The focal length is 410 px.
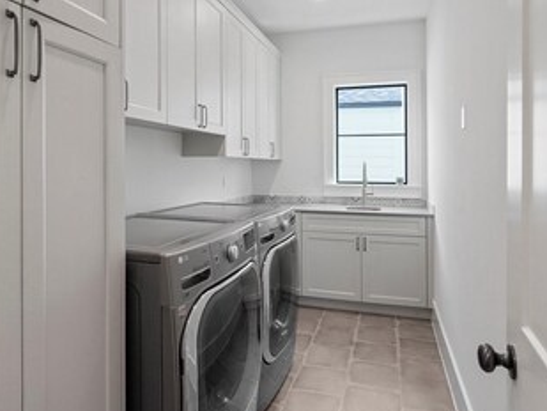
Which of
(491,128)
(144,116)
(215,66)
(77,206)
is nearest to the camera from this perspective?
(77,206)

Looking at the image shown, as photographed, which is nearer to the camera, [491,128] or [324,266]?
[491,128]

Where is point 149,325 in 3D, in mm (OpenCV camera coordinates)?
(-373, 348, 1284)

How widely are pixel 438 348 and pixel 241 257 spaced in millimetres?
1920

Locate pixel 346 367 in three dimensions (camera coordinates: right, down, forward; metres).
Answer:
(0.45, 0.98, 2.67)

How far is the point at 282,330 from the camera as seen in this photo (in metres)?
2.33

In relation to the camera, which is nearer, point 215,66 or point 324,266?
point 215,66

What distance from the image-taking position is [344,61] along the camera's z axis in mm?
3822

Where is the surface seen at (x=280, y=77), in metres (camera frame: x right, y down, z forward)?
(0.07, -1.30, 3.98)

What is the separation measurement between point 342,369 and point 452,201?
1.22 m

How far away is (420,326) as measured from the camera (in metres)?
3.32

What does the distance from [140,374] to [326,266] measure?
2.41m

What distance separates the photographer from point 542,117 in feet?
2.21

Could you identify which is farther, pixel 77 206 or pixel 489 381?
pixel 489 381

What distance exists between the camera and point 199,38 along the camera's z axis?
2262mm

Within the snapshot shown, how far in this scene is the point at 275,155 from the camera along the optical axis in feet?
12.7

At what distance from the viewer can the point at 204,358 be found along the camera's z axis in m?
1.41

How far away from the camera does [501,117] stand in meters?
1.33

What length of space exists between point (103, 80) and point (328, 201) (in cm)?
309

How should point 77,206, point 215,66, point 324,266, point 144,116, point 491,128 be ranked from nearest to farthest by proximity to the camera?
point 77,206 < point 491,128 < point 144,116 < point 215,66 < point 324,266

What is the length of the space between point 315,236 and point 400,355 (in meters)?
1.13

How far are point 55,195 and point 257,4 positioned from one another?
2712 mm

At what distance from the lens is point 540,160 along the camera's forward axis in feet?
2.24
